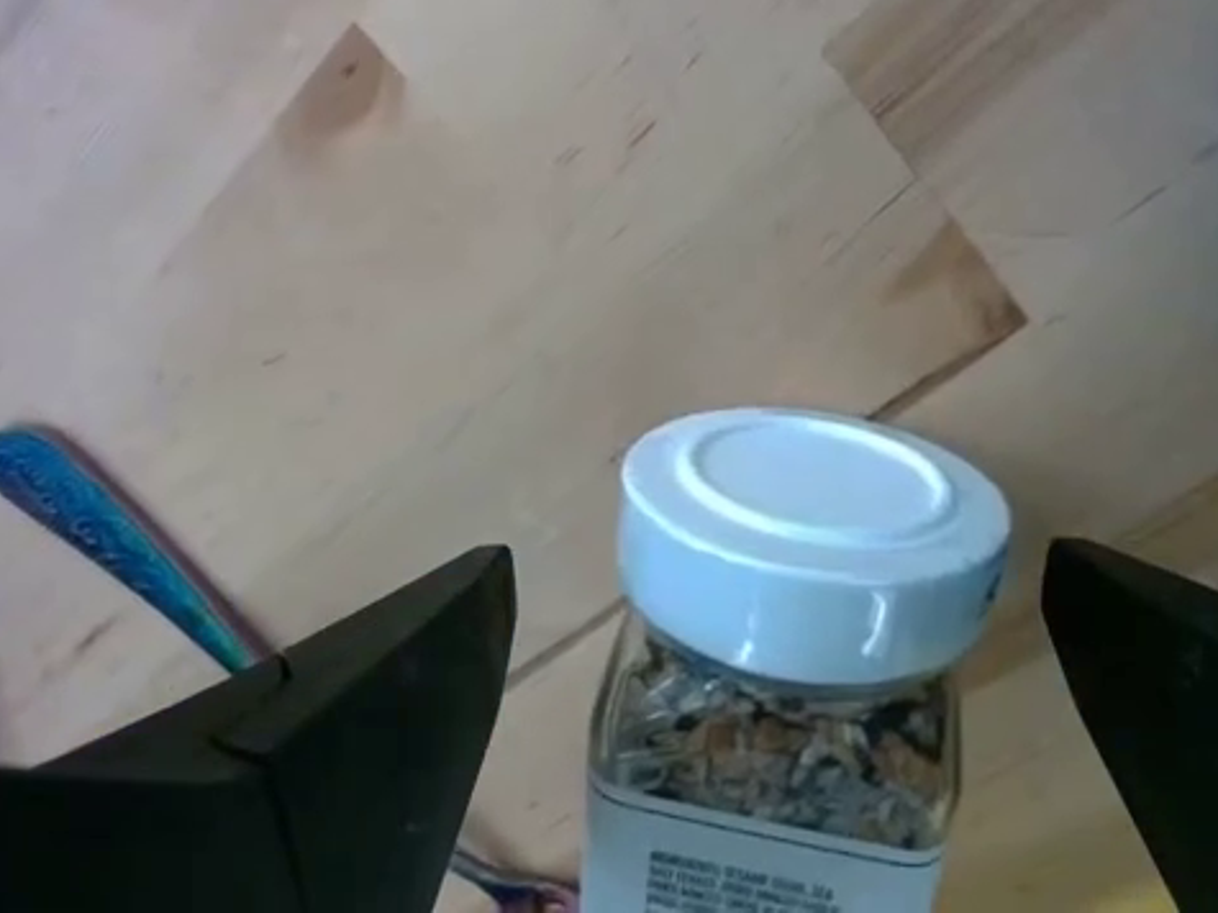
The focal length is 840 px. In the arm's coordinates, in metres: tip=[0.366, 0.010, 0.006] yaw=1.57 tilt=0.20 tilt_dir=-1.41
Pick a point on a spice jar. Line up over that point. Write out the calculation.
Spice jar: at (788, 642)
Spot straight below the gripper: (802, 589)
Offset right in the picture ~ 0.001 m
Offset up in the picture ~ 0.009 m (as if seen from straight overhead; perspective puts the point's pixel below the landing spot)
Picture right, in the arm's axes = (cos(yaw), sin(yaw)) = (cos(1.57), sin(1.57)) = (0.001, 1.000)
Picture up, in the arm's axes = (-sin(yaw), cos(yaw)) = (-1.000, 0.001)
Move = offset right * picture right + offset up * picture up = 0.001 * (0.001, 1.000) + 0.009 * (-1.000, 0.001) = (-0.009, 0.001) m
Target = tip + move = (0.366, 0.010) + (-0.009, 0.001) = (0.357, 0.011) m
Distance to move = sqrt((-0.009)**2 + 0.001**2) = 0.009 m
Already lined up (within 0.02 m)? 0.009 < 0.02, so yes
